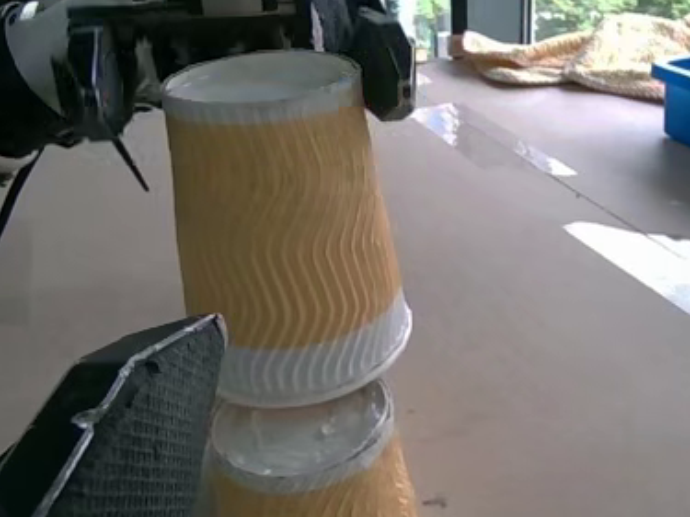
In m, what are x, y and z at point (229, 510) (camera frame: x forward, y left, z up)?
(0.206, 0.032, -0.070)

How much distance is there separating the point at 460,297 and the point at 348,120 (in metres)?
0.238

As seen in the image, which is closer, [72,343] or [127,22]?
[127,22]

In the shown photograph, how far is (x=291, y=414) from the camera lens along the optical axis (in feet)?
0.666

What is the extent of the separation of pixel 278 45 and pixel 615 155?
1.233ft

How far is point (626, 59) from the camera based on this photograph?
27.12 inches

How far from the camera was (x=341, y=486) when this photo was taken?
0.625ft

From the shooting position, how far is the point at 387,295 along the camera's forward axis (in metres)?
0.197

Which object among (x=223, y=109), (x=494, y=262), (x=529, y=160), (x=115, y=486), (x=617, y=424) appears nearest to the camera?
(x=115, y=486)

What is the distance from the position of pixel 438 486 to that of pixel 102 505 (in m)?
0.236

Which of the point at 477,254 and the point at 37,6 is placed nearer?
the point at 37,6

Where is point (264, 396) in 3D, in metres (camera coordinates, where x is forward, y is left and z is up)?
(0.190, 0.021, -0.036)

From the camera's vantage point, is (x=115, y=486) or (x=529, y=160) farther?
(x=529, y=160)

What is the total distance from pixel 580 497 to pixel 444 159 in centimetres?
35.0

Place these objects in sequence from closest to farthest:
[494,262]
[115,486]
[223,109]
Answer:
[115,486] → [223,109] → [494,262]

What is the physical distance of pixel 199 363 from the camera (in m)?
0.097

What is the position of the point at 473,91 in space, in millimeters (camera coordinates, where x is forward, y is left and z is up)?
(723, -130, 169)

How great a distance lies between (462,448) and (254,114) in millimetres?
190

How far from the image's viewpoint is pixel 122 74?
22.9 cm

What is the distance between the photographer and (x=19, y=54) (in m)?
0.328

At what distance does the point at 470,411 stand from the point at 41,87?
239 millimetres

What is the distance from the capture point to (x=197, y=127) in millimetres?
176

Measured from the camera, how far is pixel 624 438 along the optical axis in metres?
0.294
